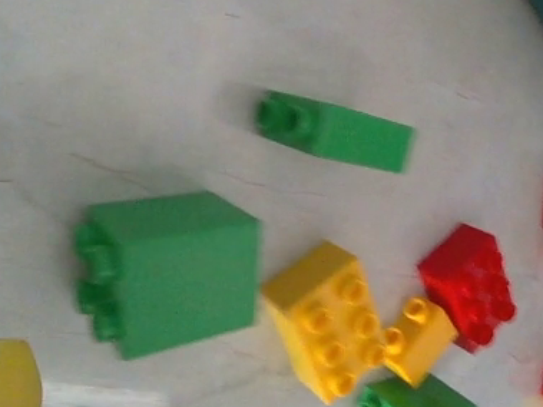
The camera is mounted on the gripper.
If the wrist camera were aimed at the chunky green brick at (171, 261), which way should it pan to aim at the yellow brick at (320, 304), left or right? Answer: right
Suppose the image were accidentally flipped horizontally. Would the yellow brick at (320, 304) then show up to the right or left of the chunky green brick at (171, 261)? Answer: left
